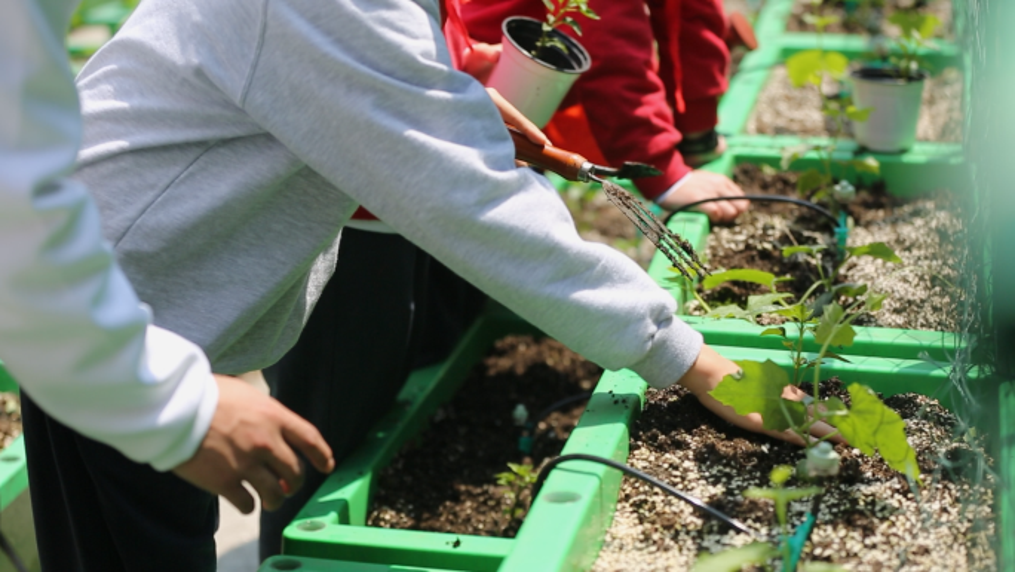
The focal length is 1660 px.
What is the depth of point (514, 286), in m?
1.510
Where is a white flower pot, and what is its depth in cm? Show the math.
Position in the image: (533, 72)
Endpoints: (520, 17), (549, 119)
Apparent size = sqrt((549 - 520)^2 + (119 - 17)^2) = 106 px
Actual size: about 12.2 cm
Depth = focal length * actual size / apparent size = 1660 * 12.2 / 106 = 191.1 cm
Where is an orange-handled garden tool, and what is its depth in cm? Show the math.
Position in the image: (615, 195)
Endpoints: (508, 125), (707, 269)
Apparent size = sqrt((707 - 508)^2 + (269 - 125)^2) = 246 px
Actual size: about 25.4 cm
Depth = focal length * actual size / apparent size = 1660 * 25.4 / 246 = 171.4 cm
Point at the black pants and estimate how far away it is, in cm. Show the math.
Position in the image: (349, 354)
Endpoints: (269, 556), (396, 235)
Apparent size = sqrt((396 - 269)^2 + (556 - 235)^2) = 345 px
Actual size: about 41.7 cm
Depth = focal length * actual size / apparent size = 1660 * 41.7 / 345 = 200.6 cm
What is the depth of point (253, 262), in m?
1.568
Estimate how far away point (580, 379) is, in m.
2.323
